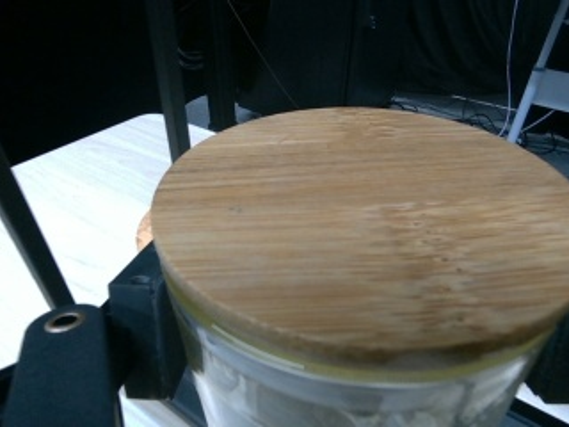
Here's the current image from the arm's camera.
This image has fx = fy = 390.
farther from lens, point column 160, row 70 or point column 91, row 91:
Point column 91, row 91.
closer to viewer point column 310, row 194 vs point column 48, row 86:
Point column 310, row 194.
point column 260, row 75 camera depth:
1625mm.
